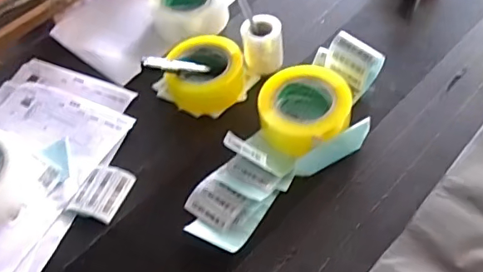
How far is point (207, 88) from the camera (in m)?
0.696
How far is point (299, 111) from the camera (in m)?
0.645
